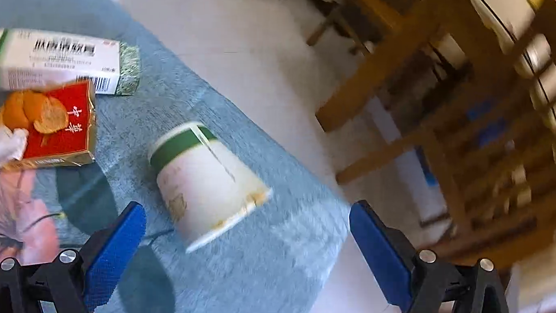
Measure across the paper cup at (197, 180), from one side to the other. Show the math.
Real size ≈ 5.9 cm
Edges: (165, 202), (235, 156)
Size in pixels = √((235 − 165)² + (202 − 156)²) = 84 px
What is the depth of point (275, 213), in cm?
21.6
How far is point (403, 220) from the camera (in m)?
0.894
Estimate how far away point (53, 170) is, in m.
0.159
